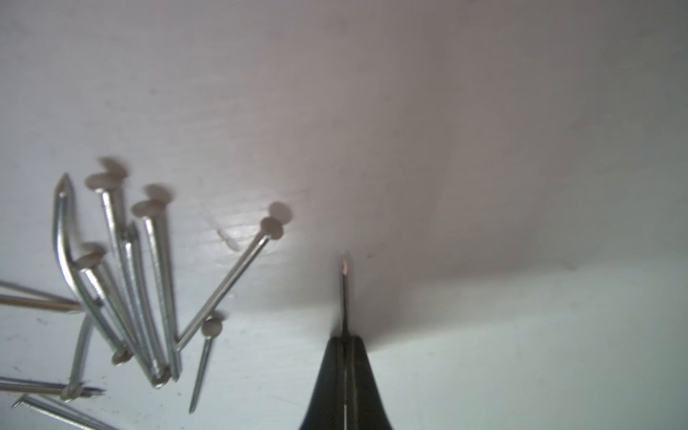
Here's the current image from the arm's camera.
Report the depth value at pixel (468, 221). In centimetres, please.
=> That's 6.8 cm.
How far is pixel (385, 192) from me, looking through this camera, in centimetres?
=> Its depth is about 6.5 cm.
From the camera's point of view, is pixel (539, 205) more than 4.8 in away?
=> no
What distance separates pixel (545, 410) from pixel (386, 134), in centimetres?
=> Close to 14.9 cm.
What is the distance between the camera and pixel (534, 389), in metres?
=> About 0.108 m.
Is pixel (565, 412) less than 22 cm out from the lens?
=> yes
